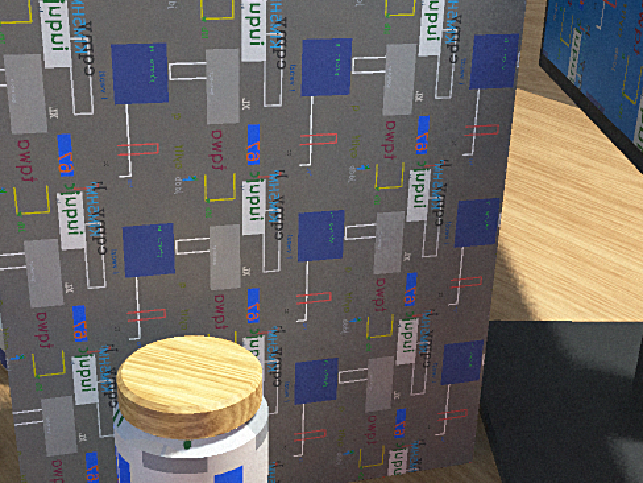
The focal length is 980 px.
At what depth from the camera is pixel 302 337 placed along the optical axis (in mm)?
447

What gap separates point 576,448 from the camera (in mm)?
505

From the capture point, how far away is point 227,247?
0.419 m

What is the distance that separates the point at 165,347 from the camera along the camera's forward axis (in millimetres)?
398

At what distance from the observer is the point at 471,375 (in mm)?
483

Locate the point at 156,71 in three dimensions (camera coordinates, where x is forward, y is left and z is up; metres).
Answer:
(0.381, 0.063, 0.065)

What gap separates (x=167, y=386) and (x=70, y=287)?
0.067m

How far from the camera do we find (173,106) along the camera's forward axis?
1.274ft

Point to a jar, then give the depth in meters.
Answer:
(193, 475), 0.368 meters

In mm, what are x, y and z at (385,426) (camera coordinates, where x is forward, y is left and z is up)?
(481, -31, -91)

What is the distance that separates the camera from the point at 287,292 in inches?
17.16

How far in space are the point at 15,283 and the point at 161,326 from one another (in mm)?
63

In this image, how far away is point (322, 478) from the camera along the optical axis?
19.03 inches
